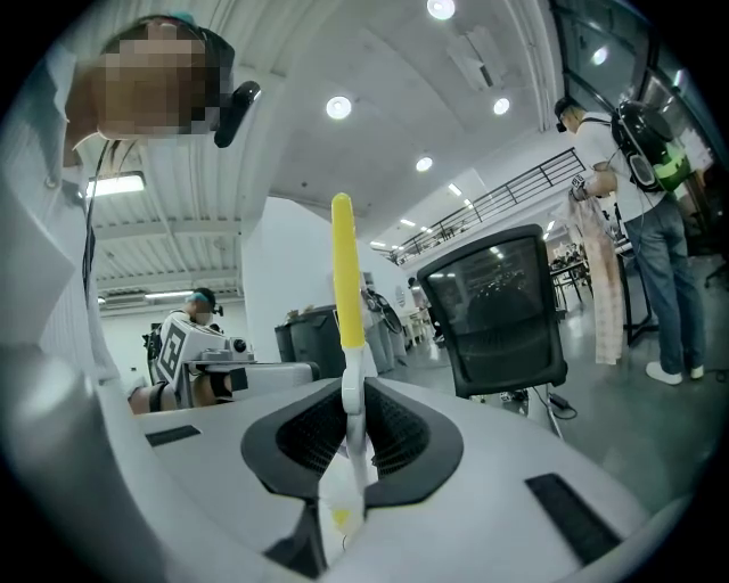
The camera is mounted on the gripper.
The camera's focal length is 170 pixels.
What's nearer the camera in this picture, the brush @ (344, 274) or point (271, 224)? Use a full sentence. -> Of the brush @ (344, 274) and point (271, 224), nearest the camera position is the brush @ (344, 274).
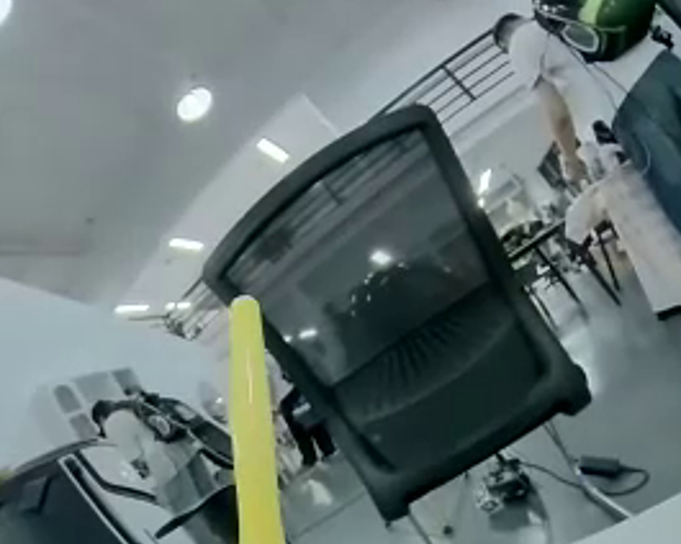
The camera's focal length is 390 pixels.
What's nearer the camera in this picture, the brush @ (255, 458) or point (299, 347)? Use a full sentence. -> Of the brush @ (255, 458) and point (299, 347), nearest the camera position is the brush @ (255, 458).
